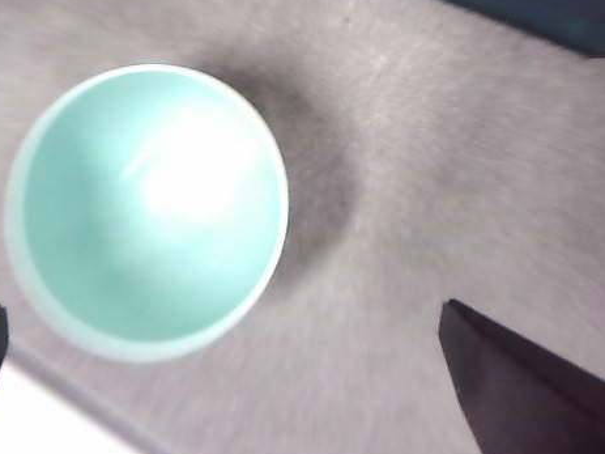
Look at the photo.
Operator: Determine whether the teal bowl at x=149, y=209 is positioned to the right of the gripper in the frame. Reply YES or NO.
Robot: NO
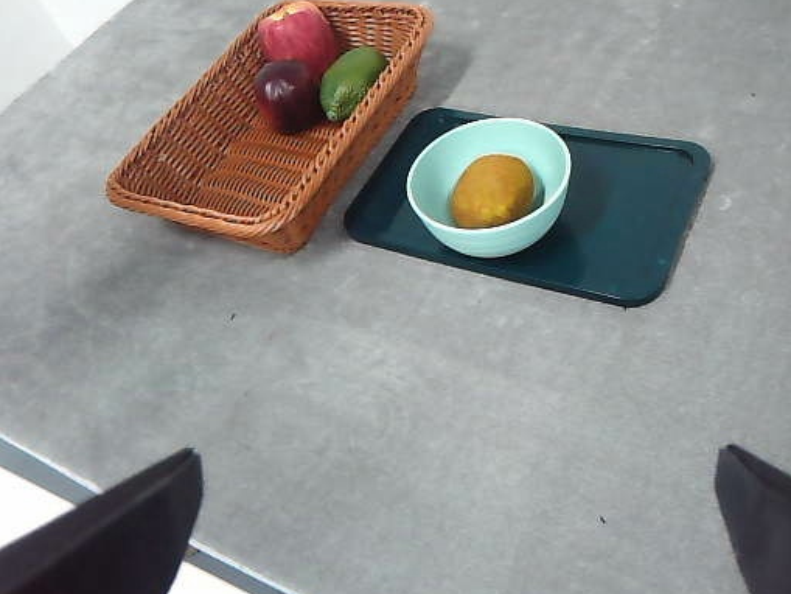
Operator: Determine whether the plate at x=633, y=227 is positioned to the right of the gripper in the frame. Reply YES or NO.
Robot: YES
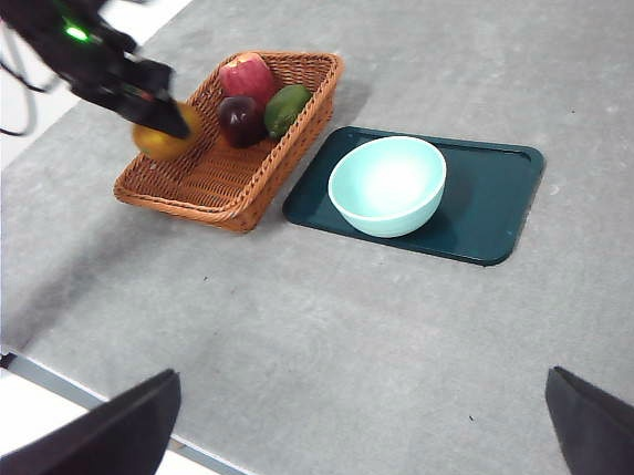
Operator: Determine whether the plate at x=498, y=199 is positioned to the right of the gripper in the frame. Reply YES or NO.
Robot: YES
